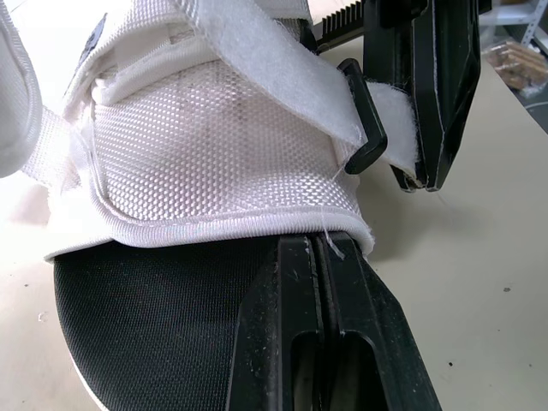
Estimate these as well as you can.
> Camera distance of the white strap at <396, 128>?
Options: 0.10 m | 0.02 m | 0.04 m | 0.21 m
0.10 m
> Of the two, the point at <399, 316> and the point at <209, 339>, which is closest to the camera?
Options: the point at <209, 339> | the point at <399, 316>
the point at <399, 316>
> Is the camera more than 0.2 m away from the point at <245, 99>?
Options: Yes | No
No
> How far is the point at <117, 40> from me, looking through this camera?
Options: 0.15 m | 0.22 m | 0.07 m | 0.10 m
0.10 m
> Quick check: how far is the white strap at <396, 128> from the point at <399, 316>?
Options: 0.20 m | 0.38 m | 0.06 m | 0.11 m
0.06 m
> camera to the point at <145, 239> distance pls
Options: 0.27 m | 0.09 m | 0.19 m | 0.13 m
0.09 m
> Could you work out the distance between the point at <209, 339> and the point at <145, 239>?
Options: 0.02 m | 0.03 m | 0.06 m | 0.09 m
0.03 m
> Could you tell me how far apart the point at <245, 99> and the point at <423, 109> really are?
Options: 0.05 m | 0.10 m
0.05 m
